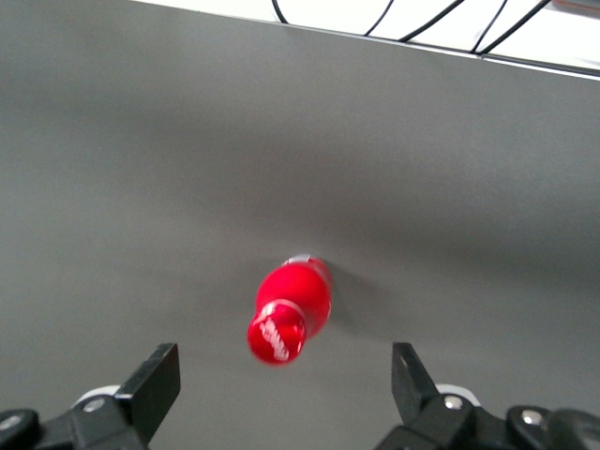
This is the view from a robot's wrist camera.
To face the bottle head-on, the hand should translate 0.4 centimetres right and 0.5 centimetres up.
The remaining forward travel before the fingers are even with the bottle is 6.3 centimetres.
